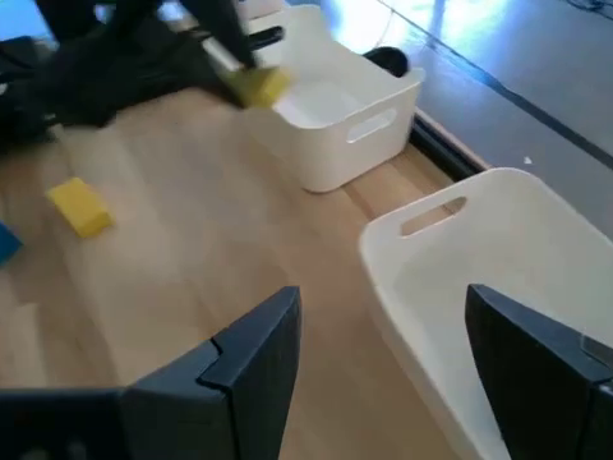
- Would you say the yellow block at pixel (75, 198) is left or right of the gripper? Tell me briefly.
- Left.
- Teleop check — nudging the hand 64 centimeters forward, would it still be short of the yellow block at pixel (75, 198)? Answer yes or no.
- No
